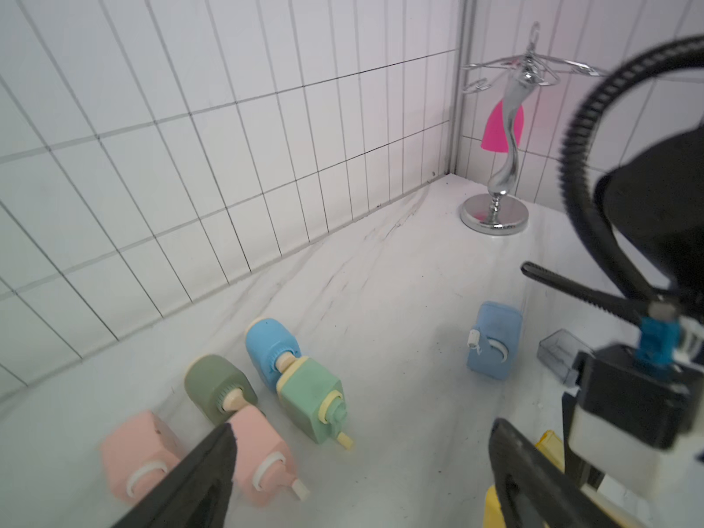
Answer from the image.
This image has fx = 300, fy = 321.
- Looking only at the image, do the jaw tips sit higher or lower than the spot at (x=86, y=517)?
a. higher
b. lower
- a. higher
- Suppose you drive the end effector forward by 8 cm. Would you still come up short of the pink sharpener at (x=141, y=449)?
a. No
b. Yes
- b. Yes
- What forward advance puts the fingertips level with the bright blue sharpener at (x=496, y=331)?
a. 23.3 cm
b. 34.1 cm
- a. 23.3 cm
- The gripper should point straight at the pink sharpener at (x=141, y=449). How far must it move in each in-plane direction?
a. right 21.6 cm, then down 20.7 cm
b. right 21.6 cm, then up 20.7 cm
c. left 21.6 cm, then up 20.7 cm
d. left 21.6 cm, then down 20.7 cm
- d. left 21.6 cm, then down 20.7 cm
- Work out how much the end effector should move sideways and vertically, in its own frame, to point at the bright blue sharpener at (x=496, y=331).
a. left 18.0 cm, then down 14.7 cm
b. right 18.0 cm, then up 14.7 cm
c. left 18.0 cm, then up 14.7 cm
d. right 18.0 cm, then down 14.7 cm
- d. right 18.0 cm, then down 14.7 cm
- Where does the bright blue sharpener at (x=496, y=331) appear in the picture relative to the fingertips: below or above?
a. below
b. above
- b. above
